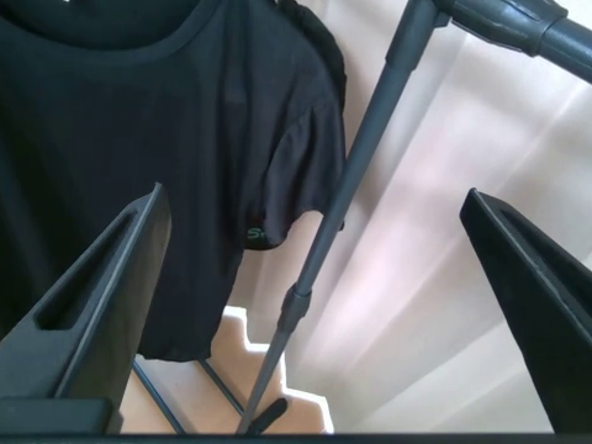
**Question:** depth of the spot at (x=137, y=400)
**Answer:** About 107.1 centimetres

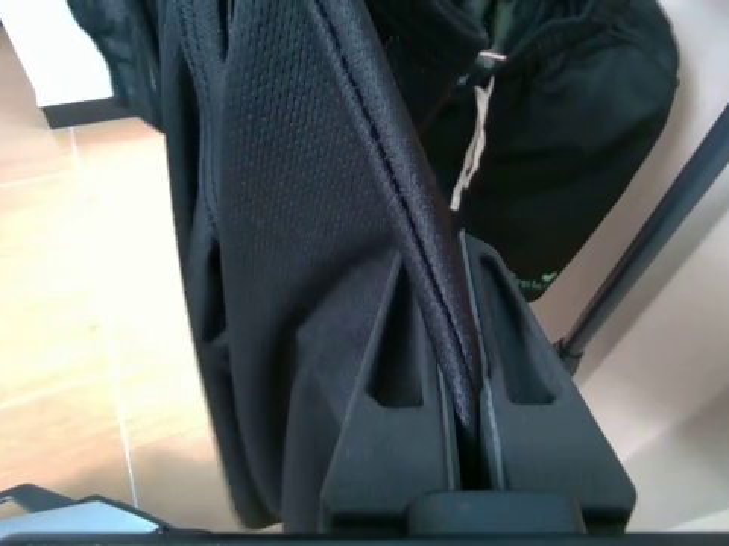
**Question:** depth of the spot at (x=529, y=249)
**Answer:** About 61.5 centimetres

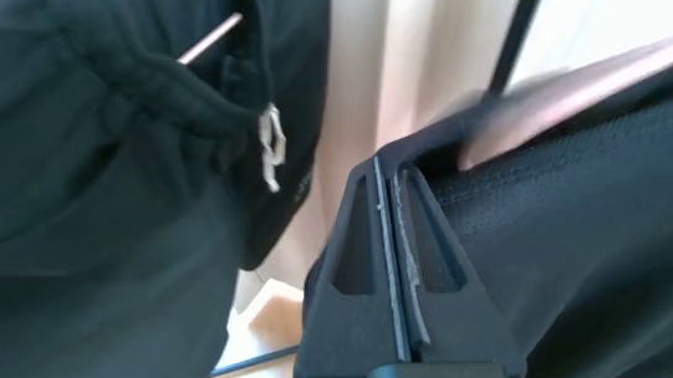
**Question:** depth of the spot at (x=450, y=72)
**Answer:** About 69.9 centimetres

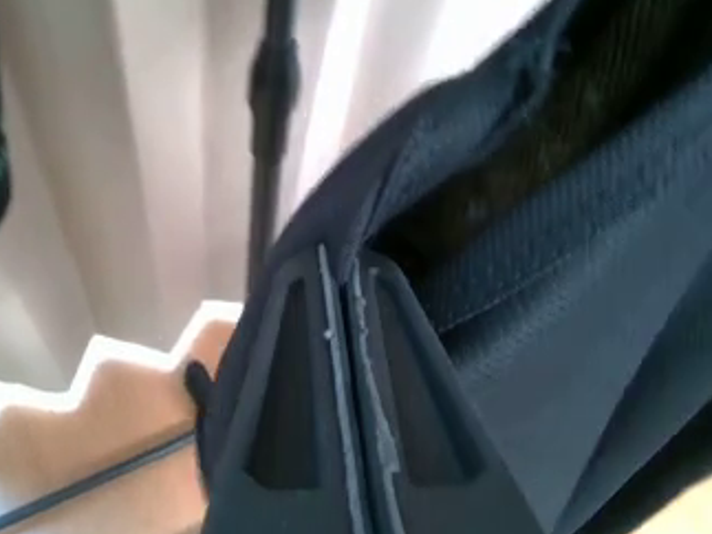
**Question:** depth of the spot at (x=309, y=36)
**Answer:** About 78.8 centimetres

